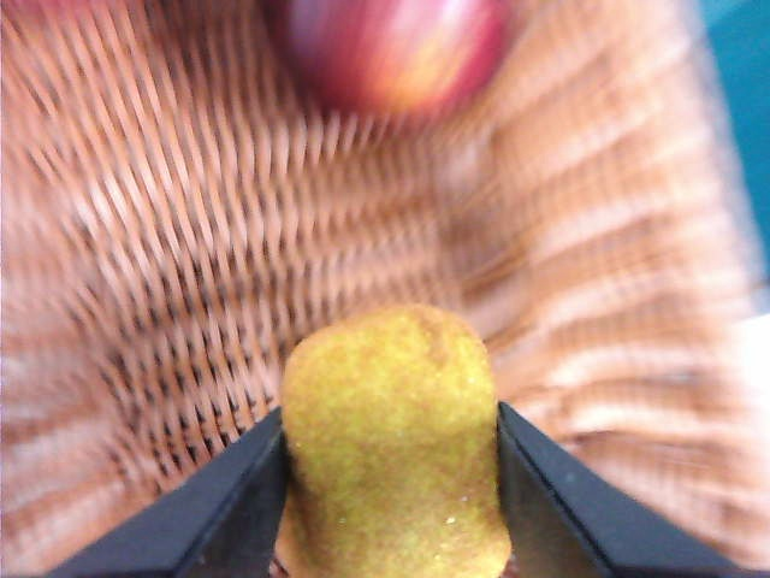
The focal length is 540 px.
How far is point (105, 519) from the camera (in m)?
0.157
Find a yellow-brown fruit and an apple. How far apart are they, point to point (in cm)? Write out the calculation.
Yellow-brown fruit: at (392, 438), depth: about 10.9 cm
Apple: at (392, 49), depth: about 13.3 cm
Difference in the image plane: about 8.8 cm
Depth difference = 13.3 - 10.9 = 2.4 cm
Straight-line distance = sqrt(difference in the image plane^2 + depth difference^2) = sqrt(8.8^2 + 2.4^2) = 9.1 cm
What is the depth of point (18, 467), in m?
0.138
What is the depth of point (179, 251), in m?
0.177
